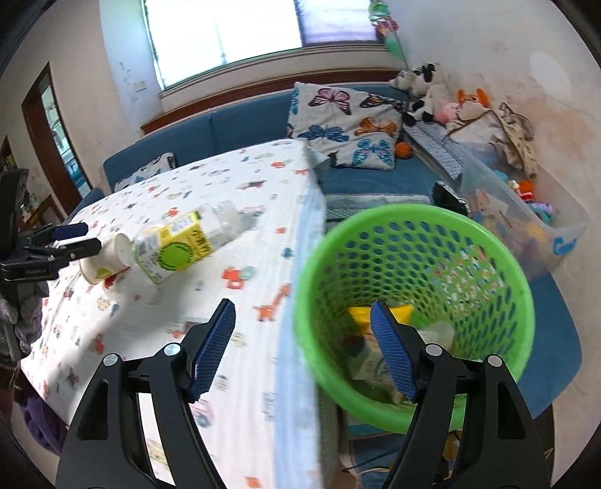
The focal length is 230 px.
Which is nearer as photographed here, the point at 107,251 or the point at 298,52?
the point at 107,251

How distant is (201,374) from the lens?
2.68 inches

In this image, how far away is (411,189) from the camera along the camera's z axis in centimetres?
84.6

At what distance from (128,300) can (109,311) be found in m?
0.045

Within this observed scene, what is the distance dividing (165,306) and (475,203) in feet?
2.644

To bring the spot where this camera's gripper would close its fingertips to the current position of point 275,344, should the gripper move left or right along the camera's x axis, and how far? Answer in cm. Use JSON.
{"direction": "left", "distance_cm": 2.6}

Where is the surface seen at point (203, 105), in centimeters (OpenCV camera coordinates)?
(-71.5, -98.4, 133.6)

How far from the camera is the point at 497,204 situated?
1.484 ft

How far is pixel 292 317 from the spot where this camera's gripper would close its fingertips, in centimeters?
9.3

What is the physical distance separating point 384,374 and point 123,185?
1708mm

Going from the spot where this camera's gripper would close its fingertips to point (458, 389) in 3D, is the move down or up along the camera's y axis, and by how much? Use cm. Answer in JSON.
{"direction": "down", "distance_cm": 1.7}

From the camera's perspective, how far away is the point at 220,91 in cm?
156.5

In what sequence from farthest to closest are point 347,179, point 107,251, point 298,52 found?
1. point 298,52
2. point 347,179
3. point 107,251

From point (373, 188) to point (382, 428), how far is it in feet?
2.859

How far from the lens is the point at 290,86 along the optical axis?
1.278m

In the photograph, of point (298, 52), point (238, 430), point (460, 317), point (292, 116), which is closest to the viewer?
point (238, 430)

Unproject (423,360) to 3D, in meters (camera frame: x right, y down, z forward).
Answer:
(0.044, 0.043, 0.068)

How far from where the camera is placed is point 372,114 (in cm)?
101.0

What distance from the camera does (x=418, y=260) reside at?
1.079ft

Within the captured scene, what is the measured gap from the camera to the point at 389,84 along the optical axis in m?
1.036

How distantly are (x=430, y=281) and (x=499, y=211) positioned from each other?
0.362 m

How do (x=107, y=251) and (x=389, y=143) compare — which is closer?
(x=107, y=251)

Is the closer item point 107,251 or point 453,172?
point 107,251

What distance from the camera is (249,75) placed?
1525 millimetres

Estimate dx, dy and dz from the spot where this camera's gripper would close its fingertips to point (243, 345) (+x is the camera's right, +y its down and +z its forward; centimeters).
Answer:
(-5.7, 6.1, 7.0)

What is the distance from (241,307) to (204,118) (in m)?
1.327

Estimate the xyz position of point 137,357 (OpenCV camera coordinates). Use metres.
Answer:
(-0.194, 0.134, 0.195)
